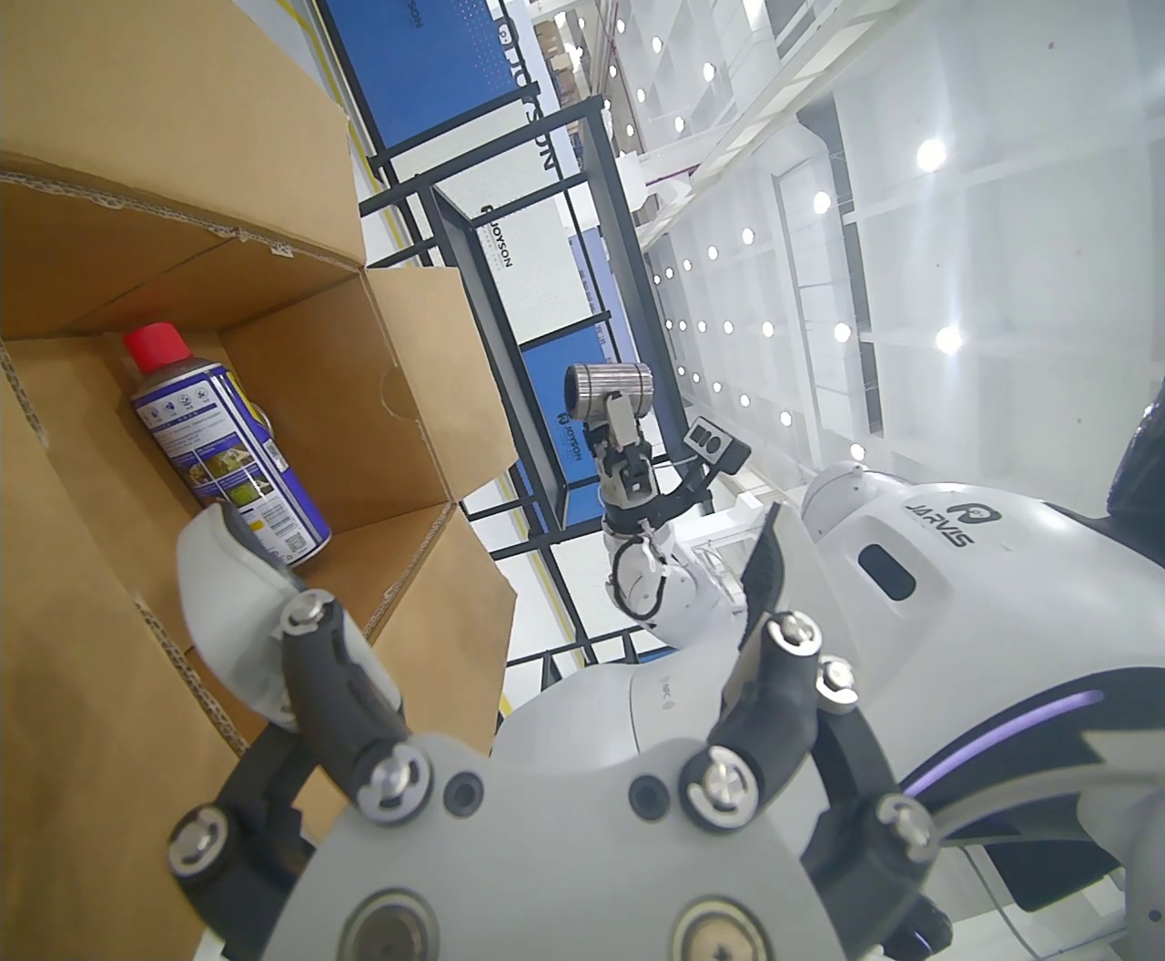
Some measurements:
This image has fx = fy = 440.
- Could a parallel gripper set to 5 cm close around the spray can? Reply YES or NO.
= NO
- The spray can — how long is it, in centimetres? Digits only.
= 19.4
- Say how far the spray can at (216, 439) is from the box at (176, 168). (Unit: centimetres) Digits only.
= 16.9
